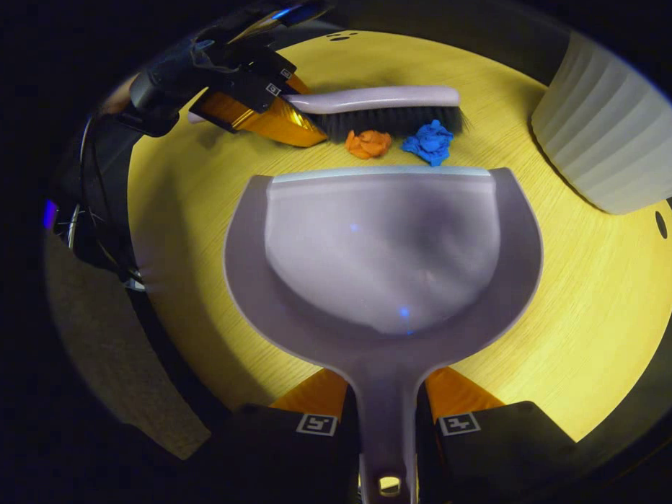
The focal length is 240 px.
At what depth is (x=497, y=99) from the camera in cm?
18.2

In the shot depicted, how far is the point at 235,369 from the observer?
0.184 metres

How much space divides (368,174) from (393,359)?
15.2cm

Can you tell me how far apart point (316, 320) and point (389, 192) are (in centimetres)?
12.2

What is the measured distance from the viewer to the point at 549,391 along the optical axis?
0.334 ft

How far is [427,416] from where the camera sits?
0.221 ft

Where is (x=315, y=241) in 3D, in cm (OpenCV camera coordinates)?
(-1.6, -1.0, 17.9)

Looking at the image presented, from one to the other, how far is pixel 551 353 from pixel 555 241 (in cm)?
11.8

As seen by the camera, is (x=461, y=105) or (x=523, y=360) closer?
(x=523, y=360)

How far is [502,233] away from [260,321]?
0.184 m

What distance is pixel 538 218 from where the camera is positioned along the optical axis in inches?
5.66

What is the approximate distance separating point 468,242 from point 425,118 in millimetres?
138

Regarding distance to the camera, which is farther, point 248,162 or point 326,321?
point 248,162

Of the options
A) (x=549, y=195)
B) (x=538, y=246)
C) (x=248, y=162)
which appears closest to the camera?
(x=538, y=246)

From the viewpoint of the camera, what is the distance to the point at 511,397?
0.378 ft

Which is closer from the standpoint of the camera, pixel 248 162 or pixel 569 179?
pixel 569 179

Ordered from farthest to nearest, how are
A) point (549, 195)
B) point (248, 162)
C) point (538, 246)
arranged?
point (248, 162) → point (549, 195) → point (538, 246)

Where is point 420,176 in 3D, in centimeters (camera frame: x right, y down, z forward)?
(6.4, -6.9, 16.4)

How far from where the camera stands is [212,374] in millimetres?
190

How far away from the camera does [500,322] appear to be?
0.100m

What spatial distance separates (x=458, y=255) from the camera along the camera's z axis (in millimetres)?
151

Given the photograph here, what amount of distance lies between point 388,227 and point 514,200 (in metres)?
0.102

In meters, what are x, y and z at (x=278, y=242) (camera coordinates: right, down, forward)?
(-0.047, -0.009, 0.185)
